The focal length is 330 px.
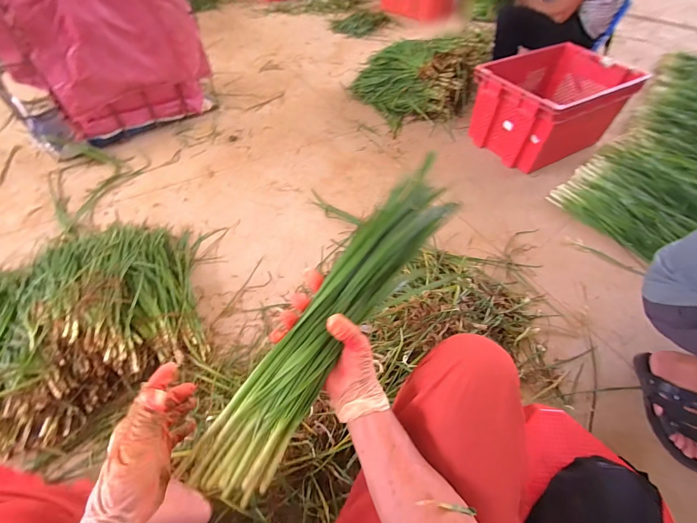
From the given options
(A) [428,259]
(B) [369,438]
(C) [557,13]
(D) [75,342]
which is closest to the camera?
(B) [369,438]

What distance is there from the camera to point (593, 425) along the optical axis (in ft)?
2.637

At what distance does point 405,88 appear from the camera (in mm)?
1681

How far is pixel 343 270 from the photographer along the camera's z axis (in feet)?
1.417

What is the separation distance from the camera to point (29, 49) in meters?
1.091

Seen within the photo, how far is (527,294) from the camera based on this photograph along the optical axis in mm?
1028

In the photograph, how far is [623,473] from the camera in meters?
0.492

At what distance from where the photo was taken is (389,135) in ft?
5.286

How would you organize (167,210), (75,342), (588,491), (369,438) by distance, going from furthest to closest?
(167,210)
(75,342)
(588,491)
(369,438)

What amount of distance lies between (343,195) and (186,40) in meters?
0.944

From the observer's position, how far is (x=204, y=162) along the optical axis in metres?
1.409

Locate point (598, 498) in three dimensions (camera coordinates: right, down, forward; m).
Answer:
(0.350, 0.332, 0.463)

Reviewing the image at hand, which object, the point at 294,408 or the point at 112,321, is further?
the point at 112,321

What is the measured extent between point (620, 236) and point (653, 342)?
18.35 inches

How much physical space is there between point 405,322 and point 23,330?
0.930 meters

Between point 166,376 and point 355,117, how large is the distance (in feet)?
5.219

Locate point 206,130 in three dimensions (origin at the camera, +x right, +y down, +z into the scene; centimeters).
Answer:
(-66.2, -61.1, 154.9)

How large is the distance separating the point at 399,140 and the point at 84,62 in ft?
4.175

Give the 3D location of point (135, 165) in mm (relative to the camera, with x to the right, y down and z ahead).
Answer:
(-891, -401, 1383)

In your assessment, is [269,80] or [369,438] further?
[269,80]

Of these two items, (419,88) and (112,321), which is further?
(419,88)

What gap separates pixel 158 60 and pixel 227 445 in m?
1.584

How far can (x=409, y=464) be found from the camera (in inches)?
14.37
